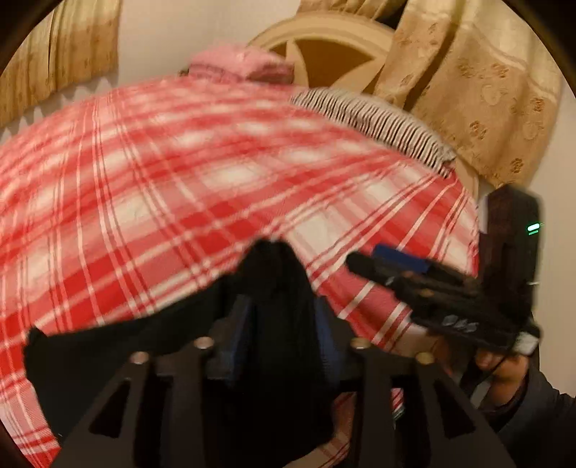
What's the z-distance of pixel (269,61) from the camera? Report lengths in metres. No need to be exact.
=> 0.81
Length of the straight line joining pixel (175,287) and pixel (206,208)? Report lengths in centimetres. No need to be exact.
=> 11
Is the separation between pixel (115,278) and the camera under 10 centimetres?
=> no
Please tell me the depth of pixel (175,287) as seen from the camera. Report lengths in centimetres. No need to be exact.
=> 18
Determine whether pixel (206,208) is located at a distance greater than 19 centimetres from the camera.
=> yes
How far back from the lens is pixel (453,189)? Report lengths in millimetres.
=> 392
